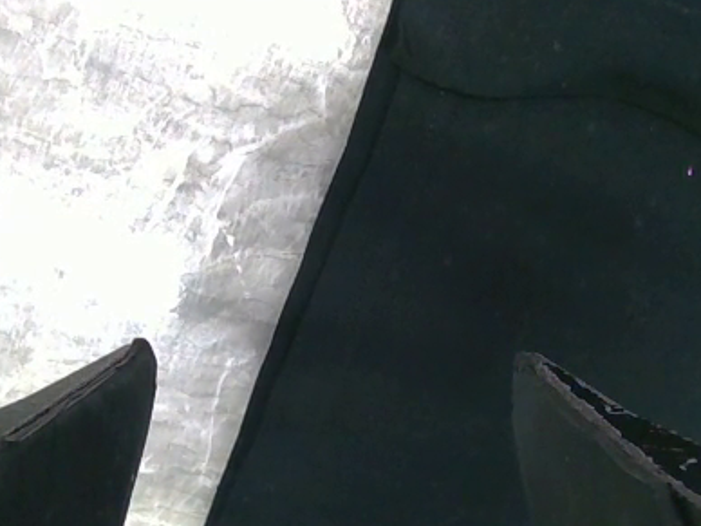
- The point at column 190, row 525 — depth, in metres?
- Roughly 0.233 metres
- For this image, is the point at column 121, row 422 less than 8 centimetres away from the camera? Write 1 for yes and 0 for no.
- 0
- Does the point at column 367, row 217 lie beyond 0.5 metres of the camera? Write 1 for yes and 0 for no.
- 0
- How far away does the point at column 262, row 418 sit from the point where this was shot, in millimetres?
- Roughly 225 millimetres
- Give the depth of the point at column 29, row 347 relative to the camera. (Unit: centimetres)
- Roughly 21.6 centimetres
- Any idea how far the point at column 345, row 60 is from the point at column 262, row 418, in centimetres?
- Roughly 11.3 centimetres
